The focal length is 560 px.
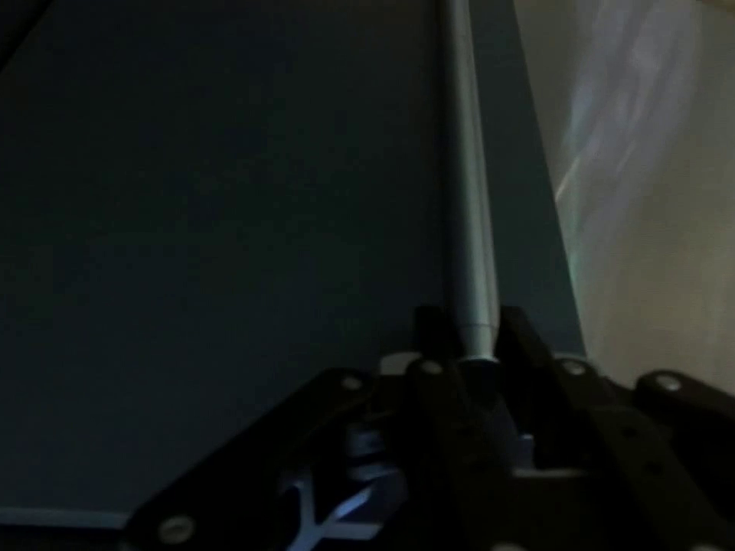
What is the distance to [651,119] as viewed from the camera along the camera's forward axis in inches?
20.95

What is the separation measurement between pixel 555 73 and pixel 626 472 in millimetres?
510

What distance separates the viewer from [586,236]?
0.39 metres

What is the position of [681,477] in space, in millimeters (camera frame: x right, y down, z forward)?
(47, 31, 85)

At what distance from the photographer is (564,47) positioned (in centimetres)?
57.1

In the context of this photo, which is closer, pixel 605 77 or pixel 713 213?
pixel 713 213

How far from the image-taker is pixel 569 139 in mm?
464

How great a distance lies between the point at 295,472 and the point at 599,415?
5.5 cm

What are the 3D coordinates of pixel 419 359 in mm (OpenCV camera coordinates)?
(12, 20, 131)

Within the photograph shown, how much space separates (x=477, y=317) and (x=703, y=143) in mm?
491

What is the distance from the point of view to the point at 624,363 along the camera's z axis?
33.3cm

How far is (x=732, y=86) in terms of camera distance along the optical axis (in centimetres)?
64.4

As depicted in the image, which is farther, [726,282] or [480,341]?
[726,282]

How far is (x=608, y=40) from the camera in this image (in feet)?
2.02

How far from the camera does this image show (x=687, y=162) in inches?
19.81

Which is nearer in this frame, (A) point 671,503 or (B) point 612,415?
(A) point 671,503

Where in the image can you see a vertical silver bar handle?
(469,191)

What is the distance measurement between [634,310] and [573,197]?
98 mm
